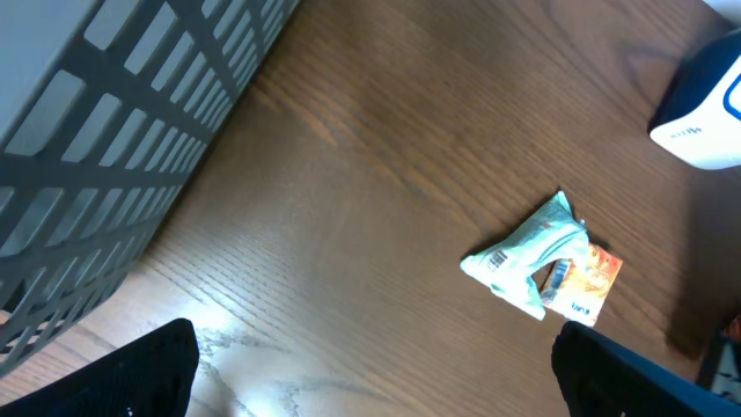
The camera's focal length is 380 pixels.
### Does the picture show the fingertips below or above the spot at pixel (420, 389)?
Above

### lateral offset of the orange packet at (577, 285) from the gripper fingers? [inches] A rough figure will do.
Right by 8 in

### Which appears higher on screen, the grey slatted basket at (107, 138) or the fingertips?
The grey slatted basket at (107, 138)

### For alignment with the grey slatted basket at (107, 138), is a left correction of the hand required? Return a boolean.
True

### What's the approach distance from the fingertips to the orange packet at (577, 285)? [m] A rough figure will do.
0.22 m

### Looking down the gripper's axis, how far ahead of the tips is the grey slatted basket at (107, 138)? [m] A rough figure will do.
0.07 m

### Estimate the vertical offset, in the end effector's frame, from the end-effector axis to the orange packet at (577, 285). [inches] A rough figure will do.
Down by 6 in

